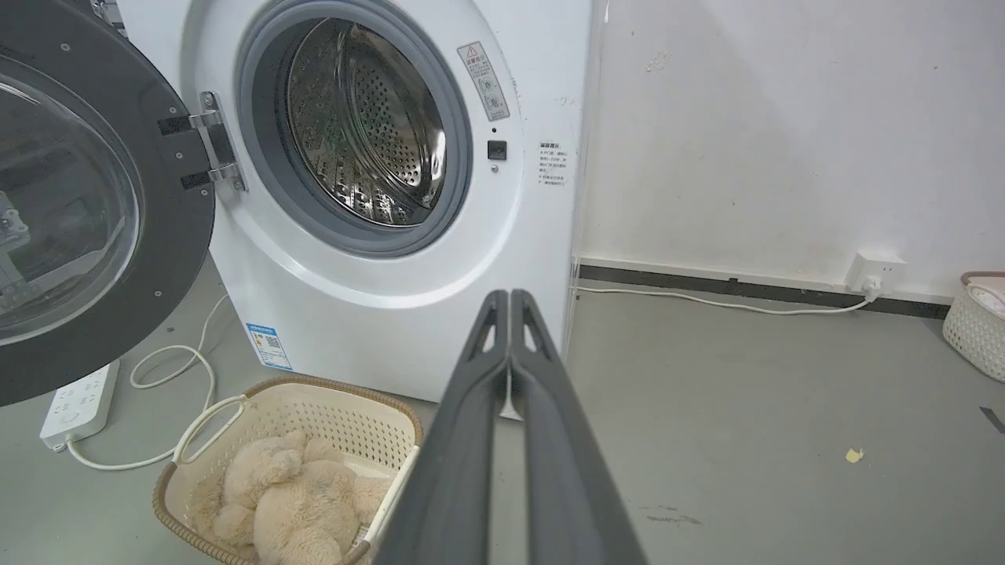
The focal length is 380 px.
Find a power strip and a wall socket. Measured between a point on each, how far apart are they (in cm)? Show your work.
Power strip: pixel (82, 401), depth ≈ 71.0 cm
Wall socket: pixel (877, 264), depth ≈ 83.9 cm
Offset across the image ≈ 170.9 cm
Depth offset = 83.9 - 71.0 = 12.9 cm
Total distance = sqrt(offset across the image^2 + depth offset^2) = sqrt(170.9^2 + 12.9^2) = 171.4 cm
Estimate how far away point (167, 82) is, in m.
0.46
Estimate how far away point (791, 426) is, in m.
0.67
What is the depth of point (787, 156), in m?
0.81
